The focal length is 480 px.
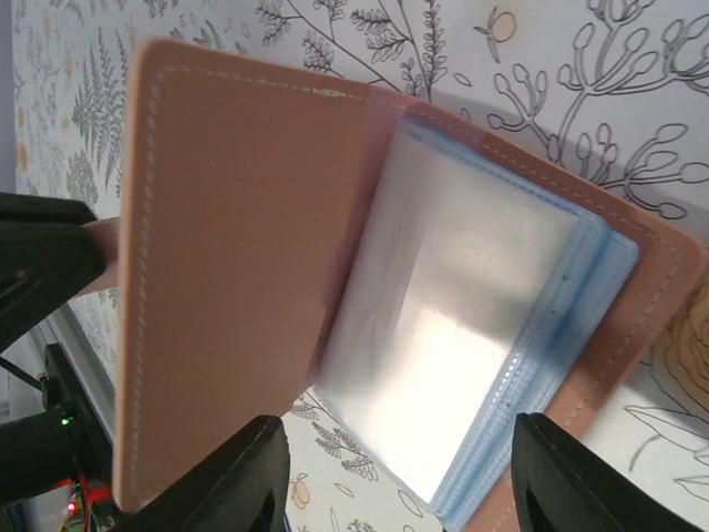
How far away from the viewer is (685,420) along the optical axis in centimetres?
9.3

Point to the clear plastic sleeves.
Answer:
[456,299]

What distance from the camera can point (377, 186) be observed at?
0.134 m

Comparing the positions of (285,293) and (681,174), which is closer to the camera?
(681,174)

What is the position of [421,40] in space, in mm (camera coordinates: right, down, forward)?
(19, -64, 134)

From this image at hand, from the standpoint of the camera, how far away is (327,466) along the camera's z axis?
187mm

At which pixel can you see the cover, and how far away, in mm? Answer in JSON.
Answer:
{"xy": [224, 277], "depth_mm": 107}

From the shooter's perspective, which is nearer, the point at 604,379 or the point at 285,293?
the point at 604,379

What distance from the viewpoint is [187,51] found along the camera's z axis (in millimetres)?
80

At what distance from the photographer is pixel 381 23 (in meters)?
0.143

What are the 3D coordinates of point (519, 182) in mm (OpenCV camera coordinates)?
(37, -19, 104)

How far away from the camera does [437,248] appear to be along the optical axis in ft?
0.396

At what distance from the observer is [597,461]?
6.6 centimetres

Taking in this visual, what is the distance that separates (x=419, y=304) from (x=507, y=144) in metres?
0.047

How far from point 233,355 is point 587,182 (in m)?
0.093

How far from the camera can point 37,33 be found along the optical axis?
1.371 feet

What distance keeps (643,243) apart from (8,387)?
74.0cm

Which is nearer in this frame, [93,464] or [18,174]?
[93,464]

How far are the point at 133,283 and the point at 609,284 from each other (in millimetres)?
94
